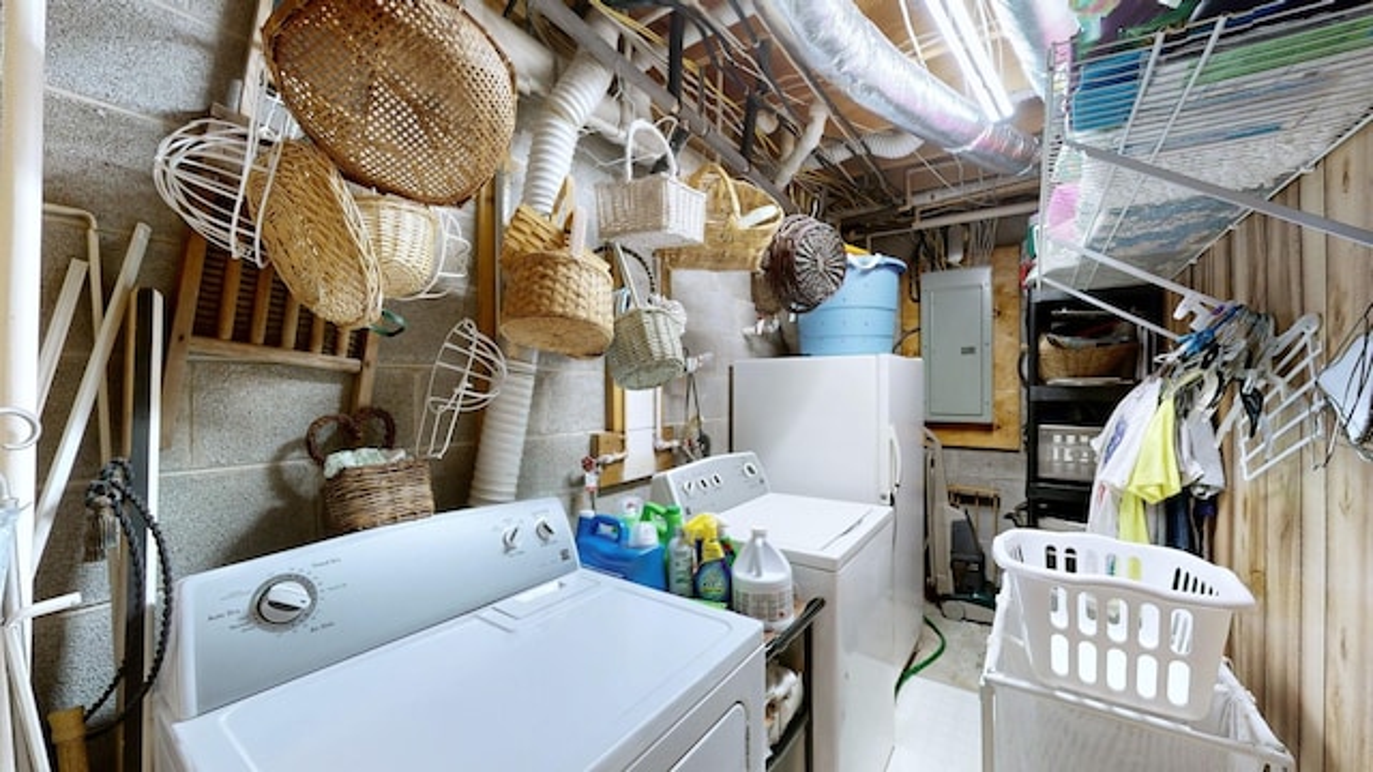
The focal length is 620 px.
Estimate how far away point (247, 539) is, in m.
1.27
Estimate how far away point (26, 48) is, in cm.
87.3
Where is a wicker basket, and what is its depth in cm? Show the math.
Position in the image: (316, 236)
Endpoints: (275, 149), (359, 327)
Apparent span = √((359 - 275)² + (327 - 149)²) = 197 px
Real span ≈ 33.1 cm
Depth = focal length × real span / apparent span = 620 × 33.1 / 197 = 104.2 cm
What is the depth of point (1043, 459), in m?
2.54
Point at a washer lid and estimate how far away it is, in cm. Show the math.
Position in the image: (809, 526)
Endpoints: (721, 517), (880, 530)
Apparent span = √((880 - 721)² + (530 - 517)²) = 160 px
Real span ≈ 49.5 cm
Depth = focal length × real span / apparent span = 620 × 49.5 / 160 = 191.8 cm
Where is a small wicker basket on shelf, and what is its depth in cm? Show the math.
Position in the image: (367, 481)
Endpoints: (325, 417), (402, 520)
Apparent span = √((402 - 325)² + (520 - 417)²) = 129 px
Real span ≈ 27.4 cm
Depth = focal length × real span / apparent span = 620 × 27.4 / 129 = 131.7 cm
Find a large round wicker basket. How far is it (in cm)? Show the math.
Position in the image: (558, 303)
Endpoints: (503, 269), (612, 327)
Apparent span = √((612 - 503)² + (327 - 269)²) = 123 px
Real span ≈ 28.0 cm
Depth = focal length × real span / apparent span = 620 × 28.0 / 123 = 141.1 cm
